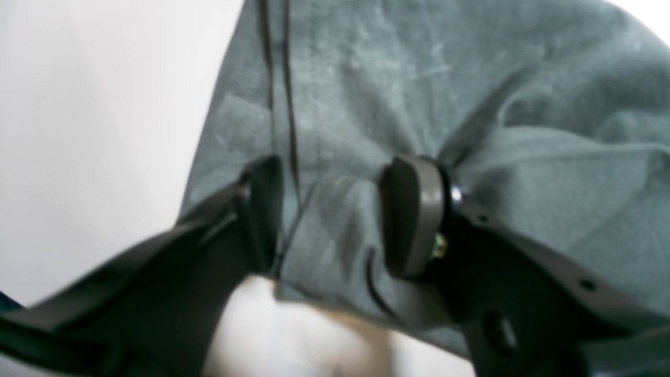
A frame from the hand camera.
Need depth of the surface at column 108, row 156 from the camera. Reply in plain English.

In this image, the depth of the surface at column 108, row 156 is roughly 12.8 centimetres.

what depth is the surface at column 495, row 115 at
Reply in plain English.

The surface at column 495, row 115 is at a depth of 11.3 centimetres.

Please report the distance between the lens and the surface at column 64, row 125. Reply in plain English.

Along the camera's viewing axis, the surface at column 64, row 125 is 12.8 centimetres out.

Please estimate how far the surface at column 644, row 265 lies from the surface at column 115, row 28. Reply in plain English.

The segment joining the surface at column 644, row 265 and the surface at column 115, row 28 has a length of 24.8 centimetres.

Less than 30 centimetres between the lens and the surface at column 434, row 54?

yes

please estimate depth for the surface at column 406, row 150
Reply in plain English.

The distance between the lens and the surface at column 406, row 150 is 11.6 centimetres.

